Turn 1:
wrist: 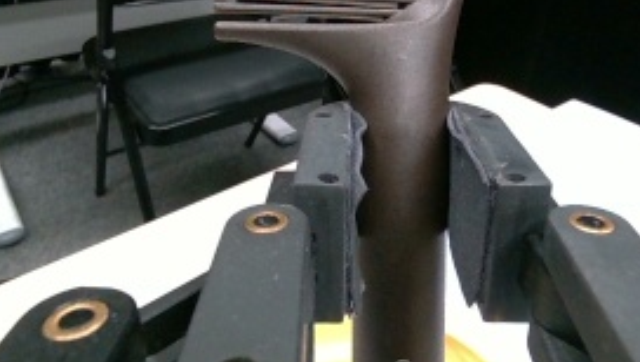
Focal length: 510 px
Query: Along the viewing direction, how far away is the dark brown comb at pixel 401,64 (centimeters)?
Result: The distance between the lens and the dark brown comb at pixel 401,64 is 9.6 cm.
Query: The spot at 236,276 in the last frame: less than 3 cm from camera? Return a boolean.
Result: False
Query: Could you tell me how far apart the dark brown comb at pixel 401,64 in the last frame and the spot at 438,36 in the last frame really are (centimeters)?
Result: The dark brown comb at pixel 401,64 in the last frame and the spot at 438,36 in the last frame are 1.0 cm apart.
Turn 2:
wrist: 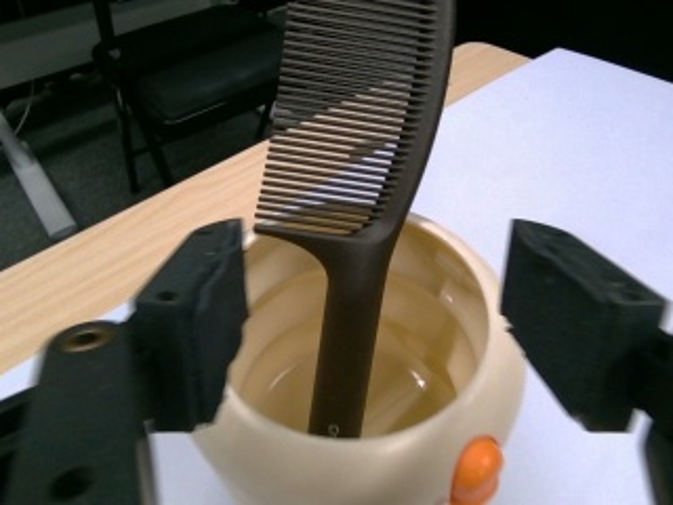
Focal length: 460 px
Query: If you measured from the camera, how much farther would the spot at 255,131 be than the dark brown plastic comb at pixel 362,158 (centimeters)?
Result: The difference in camera distance, the spot at 255,131 minus the dark brown plastic comb at pixel 362,158, is 139.0 cm.
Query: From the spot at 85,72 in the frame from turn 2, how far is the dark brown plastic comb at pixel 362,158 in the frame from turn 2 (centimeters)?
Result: The spot at 85,72 in the frame from turn 2 and the dark brown plastic comb at pixel 362,158 in the frame from turn 2 are 192.6 cm apart.
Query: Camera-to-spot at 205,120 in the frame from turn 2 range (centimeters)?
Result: The camera depth at the spot at 205,120 in the frame from turn 2 is 86.9 cm.
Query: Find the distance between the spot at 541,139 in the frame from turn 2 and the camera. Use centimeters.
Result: The distance from the camera to the spot at 541,139 in the frame from turn 2 is 35.0 cm.
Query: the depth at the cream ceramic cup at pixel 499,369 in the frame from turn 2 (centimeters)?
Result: Relative to the camera, the cream ceramic cup at pixel 499,369 in the frame from turn 2 sits at a depth of 11.6 cm.
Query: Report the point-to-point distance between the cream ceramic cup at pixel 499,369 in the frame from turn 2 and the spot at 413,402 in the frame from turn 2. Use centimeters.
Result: Straight-line distance, the cream ceramic cup at pixel 499,369 in the frame from turn 2 to the spot at 413,402 in the frame from turn 2: 9.9 cm.
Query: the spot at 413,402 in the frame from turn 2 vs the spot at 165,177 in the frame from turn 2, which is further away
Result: Between the spot at 165,177 in the frame from turn 2 and the spot at 413,402 in the frame from turn 2, the one that lies farther from the camera is the spot at 165,177 in the frame from turn 2.
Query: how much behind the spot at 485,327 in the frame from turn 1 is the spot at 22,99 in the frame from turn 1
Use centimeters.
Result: From the viewpoint, the spot at 22,99 in the frame from turn 1 is farther than the spot at 485,327 in the frame from turn 1 by approximately 143.4 cm.
